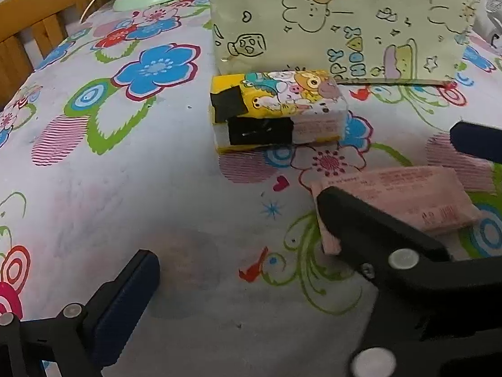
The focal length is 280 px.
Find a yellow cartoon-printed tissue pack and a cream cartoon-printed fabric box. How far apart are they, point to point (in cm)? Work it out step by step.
Yellow cartoon-printed tissue pack: pixel (286, 107), depth: about 13.9 cm
Cream cartoon-printed fabric box: pixel (358, 14), depth: about 14.7 cm
Offset in the image plane: about 8.1 cm
Depth offset = 14.7 - 13.9 = 0.8 cm
Distance = sqrt(offset in the image plane^2 + depth offset^2) = sqrt(8.1^2 + 0.8^2) = 8.1 cm
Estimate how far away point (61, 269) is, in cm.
10.5
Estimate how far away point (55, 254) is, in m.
0.110
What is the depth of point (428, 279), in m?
0.051
